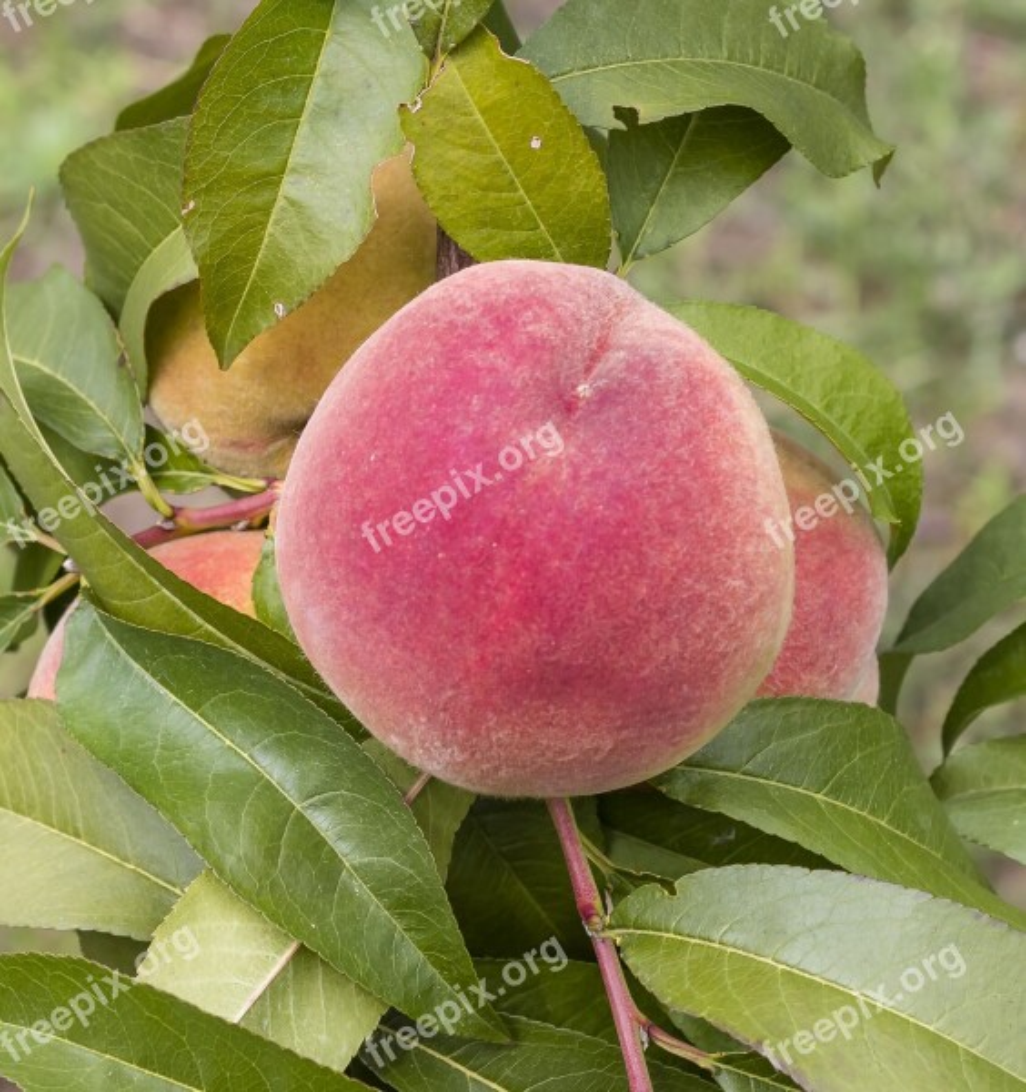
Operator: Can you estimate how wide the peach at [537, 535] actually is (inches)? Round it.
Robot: 3 in
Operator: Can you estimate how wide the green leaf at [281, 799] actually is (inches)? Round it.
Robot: 1 in
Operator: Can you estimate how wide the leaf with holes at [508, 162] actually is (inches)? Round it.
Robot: 1 in
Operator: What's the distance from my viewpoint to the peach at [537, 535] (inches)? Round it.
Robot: 12 in
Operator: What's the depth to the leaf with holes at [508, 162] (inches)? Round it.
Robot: 13 in
